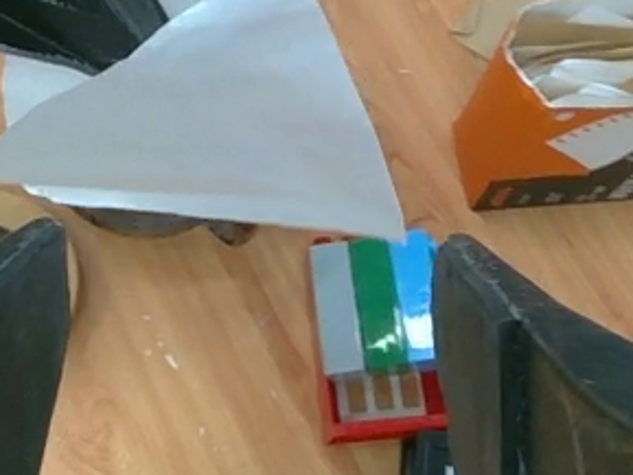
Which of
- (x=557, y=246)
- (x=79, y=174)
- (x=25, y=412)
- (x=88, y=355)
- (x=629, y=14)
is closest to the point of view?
(x=25, y=412)

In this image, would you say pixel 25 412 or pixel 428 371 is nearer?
pixel 25 412

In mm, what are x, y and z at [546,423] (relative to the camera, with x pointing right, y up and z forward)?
(20, -16, 85)

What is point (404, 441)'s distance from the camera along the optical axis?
0.492 metres

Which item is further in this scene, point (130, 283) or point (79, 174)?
point (130, 283)

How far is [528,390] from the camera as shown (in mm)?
91

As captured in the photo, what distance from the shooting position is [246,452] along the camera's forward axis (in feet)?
1.589

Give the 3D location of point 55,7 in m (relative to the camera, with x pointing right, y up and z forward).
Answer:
(-0.057, 0.050, 0.199)

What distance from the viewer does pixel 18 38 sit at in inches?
8.15

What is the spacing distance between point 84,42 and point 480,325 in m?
0.130

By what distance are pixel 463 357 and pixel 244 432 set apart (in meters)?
0.378

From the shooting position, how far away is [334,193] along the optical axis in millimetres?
206

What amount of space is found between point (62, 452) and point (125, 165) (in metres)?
0.299

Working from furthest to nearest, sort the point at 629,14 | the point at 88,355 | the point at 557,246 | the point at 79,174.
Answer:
the point at 557,246
the point at 88,355
the point at 629,14
the point at 79,174

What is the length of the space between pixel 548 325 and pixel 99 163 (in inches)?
5.42

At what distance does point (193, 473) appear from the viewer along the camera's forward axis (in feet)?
1.567

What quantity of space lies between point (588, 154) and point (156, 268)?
0.233m

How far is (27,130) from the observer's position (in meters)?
0.214

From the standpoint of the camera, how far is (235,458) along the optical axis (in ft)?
1.583

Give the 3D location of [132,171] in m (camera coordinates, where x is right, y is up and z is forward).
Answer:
(-0.042, 0.015, 0.214)

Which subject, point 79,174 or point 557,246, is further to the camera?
point 557,246

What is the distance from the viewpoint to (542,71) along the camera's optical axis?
44.2cm
